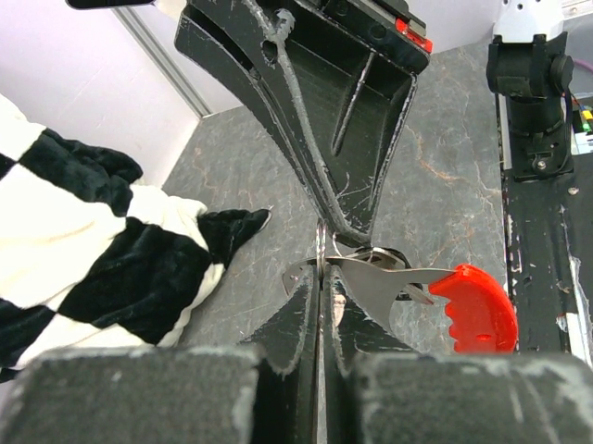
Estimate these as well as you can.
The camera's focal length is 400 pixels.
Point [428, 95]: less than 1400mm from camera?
yes

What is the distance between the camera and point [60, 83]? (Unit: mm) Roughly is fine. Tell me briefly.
791mm, roughly.

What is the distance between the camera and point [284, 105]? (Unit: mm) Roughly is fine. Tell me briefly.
Somewhere near 157mm.

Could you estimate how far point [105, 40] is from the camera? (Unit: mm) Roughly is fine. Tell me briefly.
Estimated at 881mm.

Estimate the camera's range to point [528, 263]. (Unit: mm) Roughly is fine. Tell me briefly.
Maybe 431mm.

